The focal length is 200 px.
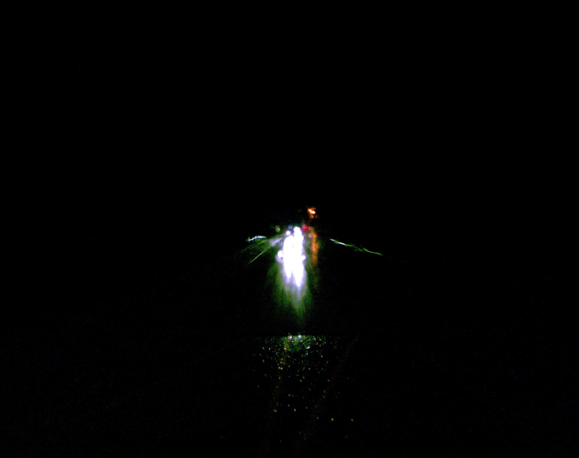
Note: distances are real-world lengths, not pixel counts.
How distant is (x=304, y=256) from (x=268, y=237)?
73.9 ft

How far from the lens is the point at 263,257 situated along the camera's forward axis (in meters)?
12.3

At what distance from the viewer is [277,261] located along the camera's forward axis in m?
10.7

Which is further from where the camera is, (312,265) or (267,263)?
(267,263)

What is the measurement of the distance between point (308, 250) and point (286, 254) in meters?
2.45

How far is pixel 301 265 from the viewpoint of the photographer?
9.42 meters

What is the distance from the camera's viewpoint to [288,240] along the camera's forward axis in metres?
26.5

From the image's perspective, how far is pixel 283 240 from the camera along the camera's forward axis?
87.1 feet

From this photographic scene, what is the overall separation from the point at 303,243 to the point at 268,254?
8.97m

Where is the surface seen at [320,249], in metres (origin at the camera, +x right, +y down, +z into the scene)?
(2.32, 1.41, 15.83)

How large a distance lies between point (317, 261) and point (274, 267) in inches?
91.0

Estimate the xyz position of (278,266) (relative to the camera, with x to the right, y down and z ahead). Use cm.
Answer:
(-54, 159, 930)

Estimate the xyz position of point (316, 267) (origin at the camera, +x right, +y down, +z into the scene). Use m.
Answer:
(1.12, 1.56, 8.84)

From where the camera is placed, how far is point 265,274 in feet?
25.3

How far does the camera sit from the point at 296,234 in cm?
3757

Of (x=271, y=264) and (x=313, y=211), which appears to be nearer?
(x=271, y=264)

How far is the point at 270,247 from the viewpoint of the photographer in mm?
18137

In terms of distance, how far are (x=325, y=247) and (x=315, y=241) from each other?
7.14 m

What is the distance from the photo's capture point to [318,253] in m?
13.4

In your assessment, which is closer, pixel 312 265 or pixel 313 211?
pixel 312 265

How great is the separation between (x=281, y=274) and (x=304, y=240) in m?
17.9

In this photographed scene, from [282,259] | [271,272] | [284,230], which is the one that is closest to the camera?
[271,272]

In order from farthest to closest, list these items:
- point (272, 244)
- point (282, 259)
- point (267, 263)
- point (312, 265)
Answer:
point (272, 244)
point (282, 259)
point (267, 263)
point (312, 265)
